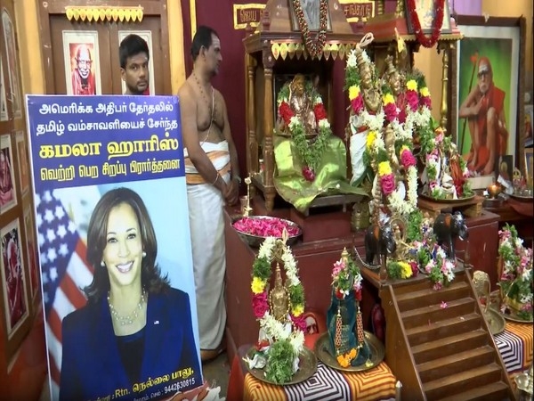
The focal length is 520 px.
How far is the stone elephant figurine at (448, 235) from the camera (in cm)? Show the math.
Opposite edges: (450, 212), (450, 259)
Real span ~ 25.7 cm
Span in pixels = 259 - 212 = 47 px
Depth = focal length * real span / span in pixels = 520 * 25.7 / 47 = 284.3 cm
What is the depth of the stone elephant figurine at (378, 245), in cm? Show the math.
Opposite edges: (372, 225), (372, 265)
Real span ~ 20.5 cm
Span in pixels = 265 - 225 = 40 px
Depth = focal length * real span / span in pixels = 520 * 20.5 / 40 = 266.5 cm
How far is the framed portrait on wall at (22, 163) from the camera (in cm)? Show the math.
Opposite edges: (19, 130), (25, 194)
Real span ~ 40.2 cm
Span in pixels = sqrt((25 - 19)**2 + (194 - 130)**2) = 64 px
Depth = focal length * real span / span in pixels = 520 * 40.2 / 64 = 326.6 cm
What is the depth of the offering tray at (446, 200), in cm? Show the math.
Opposite edges: (418, 197), (474, 198)
Real span ~ 36.3 cm
Span in pixels = sqrt((474 - 418)**2 + (198 - 197)**2) = 56 px
Depth = focal length * real span / span in pixels = 520 * 36.3 / 56 = 337.1 cm
